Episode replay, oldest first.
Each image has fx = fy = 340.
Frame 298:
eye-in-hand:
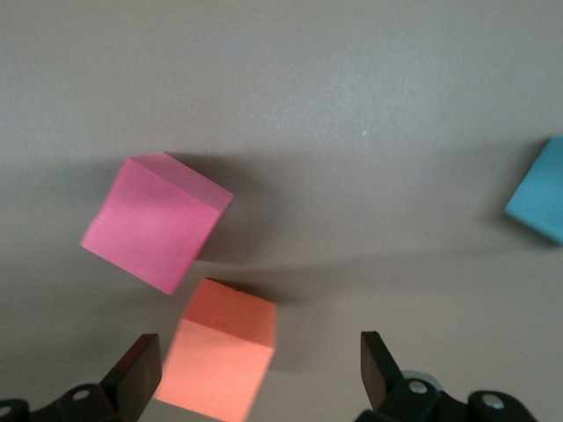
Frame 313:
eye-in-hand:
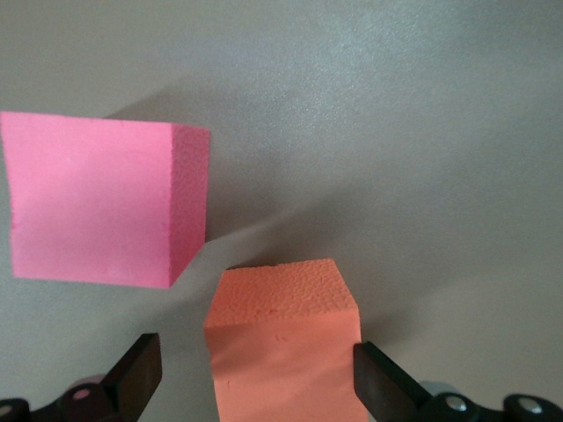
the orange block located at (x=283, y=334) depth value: 12.9 cm
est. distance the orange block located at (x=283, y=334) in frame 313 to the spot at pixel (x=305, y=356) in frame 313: 1.3 cm
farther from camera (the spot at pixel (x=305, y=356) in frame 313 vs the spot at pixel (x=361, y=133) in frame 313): The spot at pixel (x=361, y=133) in frame 313
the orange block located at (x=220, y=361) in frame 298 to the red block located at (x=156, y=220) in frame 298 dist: 9.7 cm
